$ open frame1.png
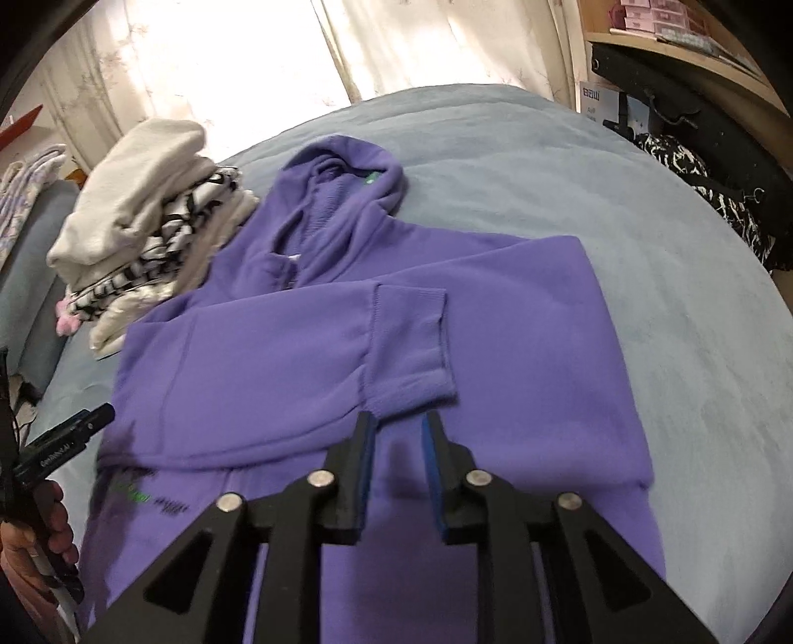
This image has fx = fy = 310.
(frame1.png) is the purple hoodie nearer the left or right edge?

left

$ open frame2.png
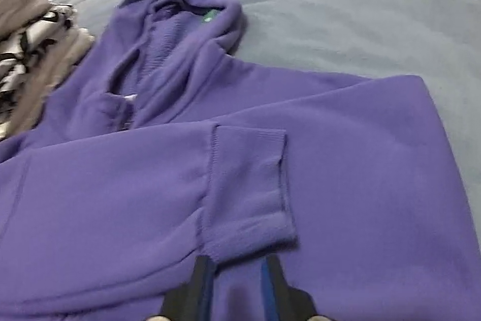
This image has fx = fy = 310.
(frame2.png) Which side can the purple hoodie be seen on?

left

